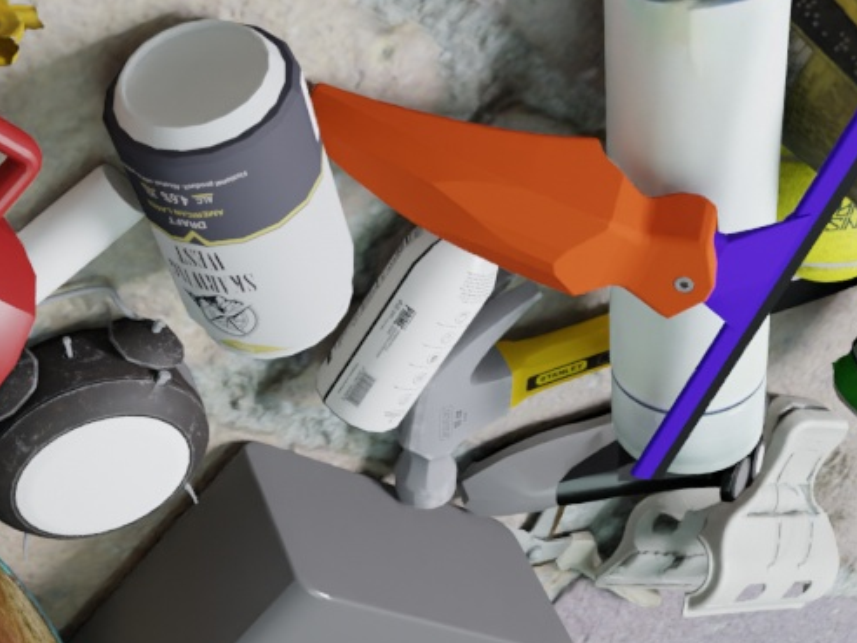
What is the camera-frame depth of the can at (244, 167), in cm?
54.8
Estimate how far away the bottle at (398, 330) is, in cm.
64.2
